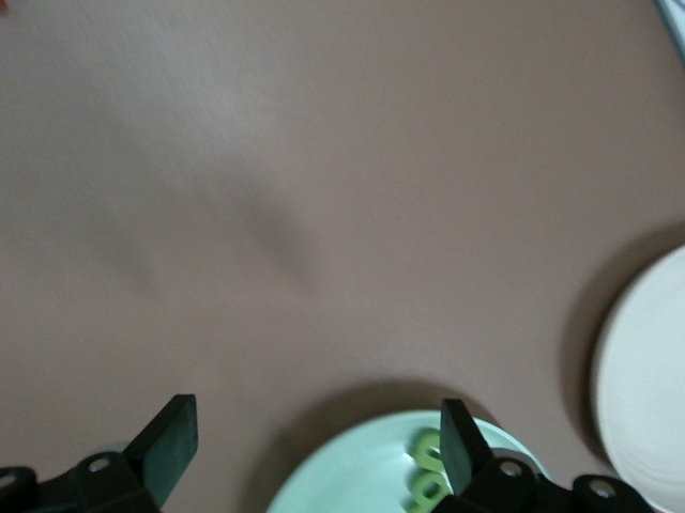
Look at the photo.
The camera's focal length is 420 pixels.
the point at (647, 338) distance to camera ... 30 centimeters
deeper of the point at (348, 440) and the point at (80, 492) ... the point at (348, 440)
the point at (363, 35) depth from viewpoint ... 25 centimeters
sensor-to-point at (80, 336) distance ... 23 centimeters
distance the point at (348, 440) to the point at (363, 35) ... 25 centimeters
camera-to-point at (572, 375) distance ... 30 centimeters
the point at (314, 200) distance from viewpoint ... 25 centimeters
